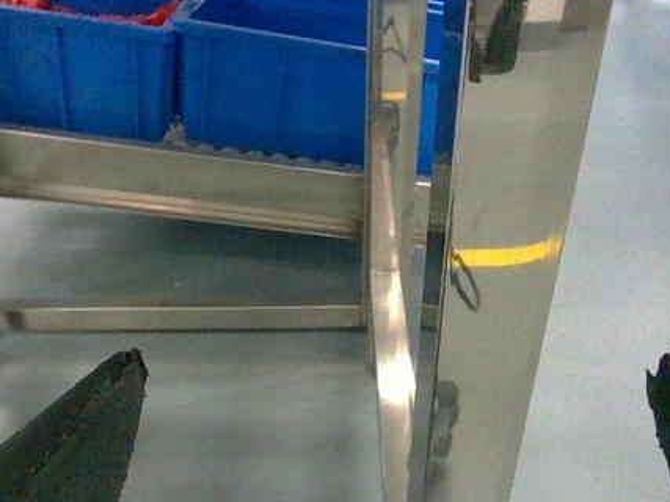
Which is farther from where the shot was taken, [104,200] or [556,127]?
[104,200]

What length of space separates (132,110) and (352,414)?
20.26 inches

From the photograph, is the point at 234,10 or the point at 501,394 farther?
the point at 234,10

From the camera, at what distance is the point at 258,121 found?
2.872 ft

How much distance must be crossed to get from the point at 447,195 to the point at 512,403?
0.095m

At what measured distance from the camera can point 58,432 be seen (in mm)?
81

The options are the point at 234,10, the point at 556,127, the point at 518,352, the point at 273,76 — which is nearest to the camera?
the point at 556,127

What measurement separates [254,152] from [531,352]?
0.709 meters

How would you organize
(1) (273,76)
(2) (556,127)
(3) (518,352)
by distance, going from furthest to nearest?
(1) (273,76) → (3) (518,352) → (2) (556,127)

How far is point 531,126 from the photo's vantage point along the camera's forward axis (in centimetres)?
18.1

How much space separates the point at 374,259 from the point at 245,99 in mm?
287

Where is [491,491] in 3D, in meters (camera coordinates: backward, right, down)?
(-0.275, 0.068, 0.104)

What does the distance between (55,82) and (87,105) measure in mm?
49

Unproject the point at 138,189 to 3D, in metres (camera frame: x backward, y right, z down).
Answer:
(-0.875, -0.274, -0.087)

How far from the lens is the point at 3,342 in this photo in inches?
38.29

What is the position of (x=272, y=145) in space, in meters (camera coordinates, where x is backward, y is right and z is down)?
(-0.896, -0.090, -0.152)

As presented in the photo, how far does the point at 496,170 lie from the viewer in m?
0.188

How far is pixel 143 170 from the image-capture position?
0.858 m

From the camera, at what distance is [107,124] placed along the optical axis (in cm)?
87.1

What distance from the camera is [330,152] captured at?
2.977 ft

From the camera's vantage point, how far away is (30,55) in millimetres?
812

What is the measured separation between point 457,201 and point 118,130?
780 mm

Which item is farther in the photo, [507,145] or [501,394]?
[501,394]
